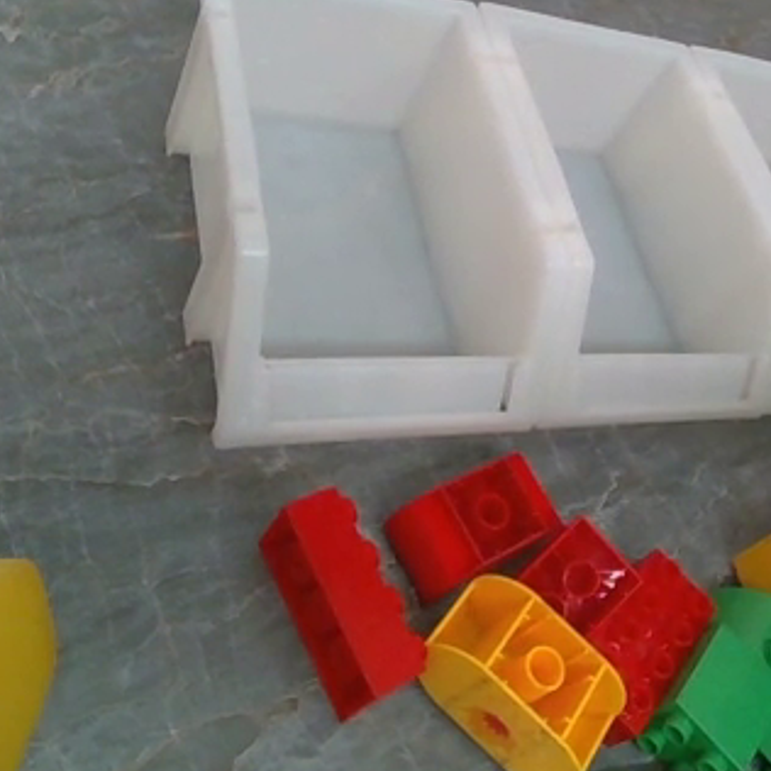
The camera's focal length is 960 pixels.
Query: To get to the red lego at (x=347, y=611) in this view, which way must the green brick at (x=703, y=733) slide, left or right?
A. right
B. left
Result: B
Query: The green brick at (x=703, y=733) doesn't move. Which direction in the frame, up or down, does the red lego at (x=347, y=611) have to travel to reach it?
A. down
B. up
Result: A
